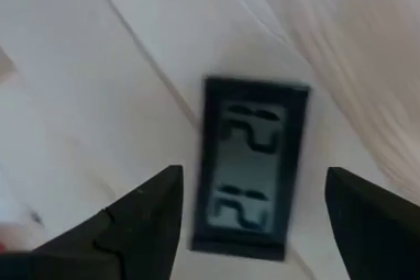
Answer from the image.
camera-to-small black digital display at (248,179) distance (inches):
4.8
